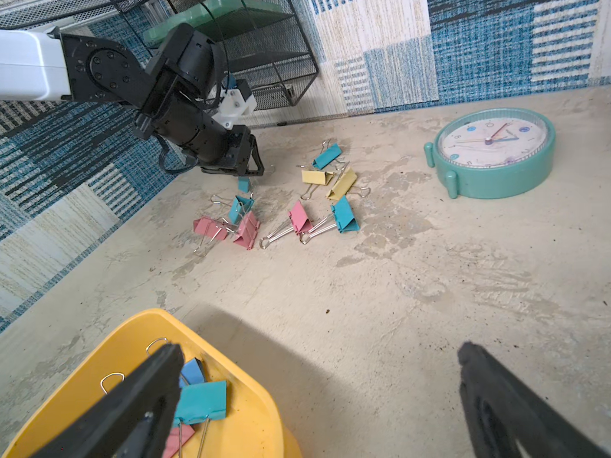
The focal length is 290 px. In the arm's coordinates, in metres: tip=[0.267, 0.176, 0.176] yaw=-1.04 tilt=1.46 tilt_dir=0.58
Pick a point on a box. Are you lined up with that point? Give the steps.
Box: pixel (250, 417)
Going straight down, the gripper lands: below the image
Offset right in the image ~ -0.126 m
Offset up in the image ~ 0.061 m
Image right, in the arm's axes = (cos(yaw), sin(yaw)) = (cos(-1.04), sin(-1.04)) = (0.506, -0.862)
Image up, in the arm's axes = (-sin(yaw), cos(yaw)) = (0.862, 0.506)
Move = offset right * image right + offset up * image up = -0.126 * (0.506, -0.862) + 0.061 * (0.862, 0.506) = (-0.011, 0.139) m
Goal = tip + move = (0.267, 0.176) + (-0.011, 0.139) = (0.256, 0.315) m
Distance to move = sqrt((-0.011)**2 + 0.139**2) = 0.139 m
Lined up (within 0.02 m)? 0.139 >= 0.02, so no
